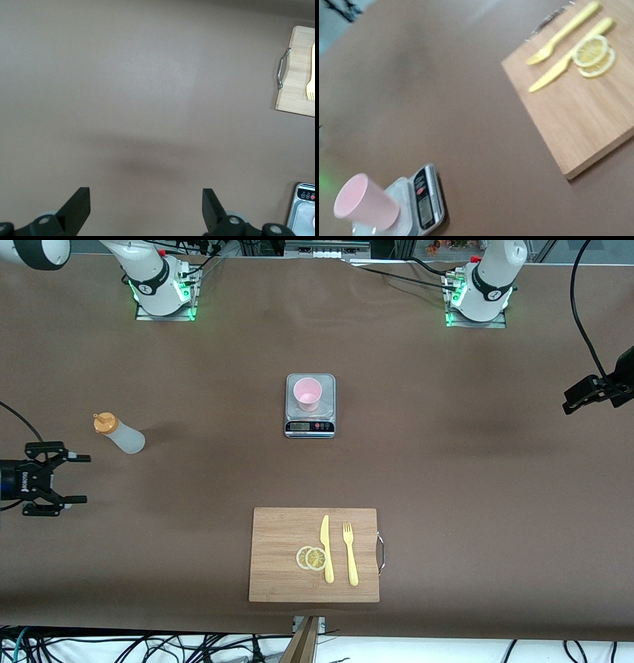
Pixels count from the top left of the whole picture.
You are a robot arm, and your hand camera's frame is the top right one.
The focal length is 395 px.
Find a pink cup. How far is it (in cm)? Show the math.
Location: (366, 201)
Endpoints: (338, 192), (398, 209)
Span in the image = √((398 - 338)² + (209 - 192)²) = 62 px
True span ≈ 10.2 cm
Distance = focal length · true span / span in the image = 395 · 10.2 / 62 = 65.0 cm
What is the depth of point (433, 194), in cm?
67.3
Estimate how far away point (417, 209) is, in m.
0.677
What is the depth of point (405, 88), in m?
0.993
